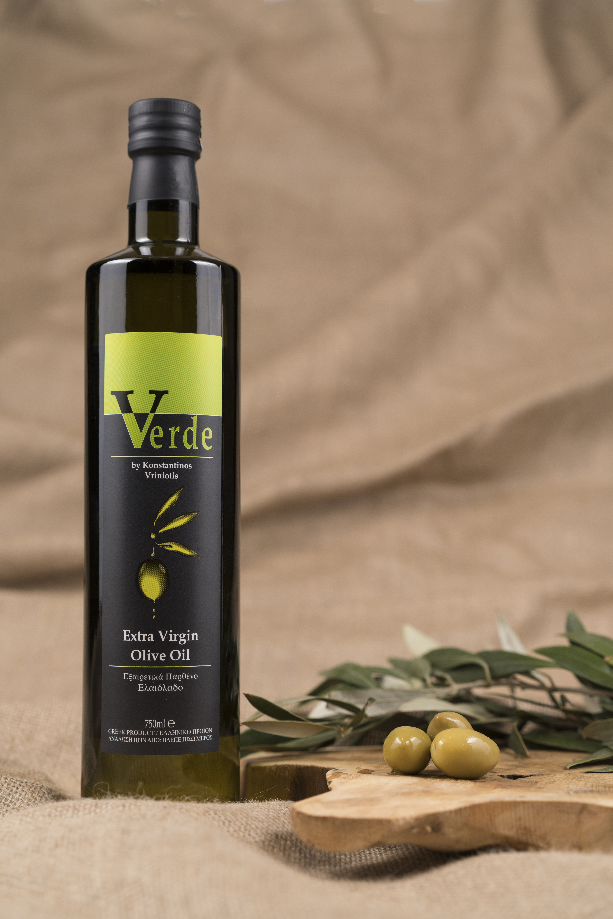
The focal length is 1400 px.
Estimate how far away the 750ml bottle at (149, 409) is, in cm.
64.4
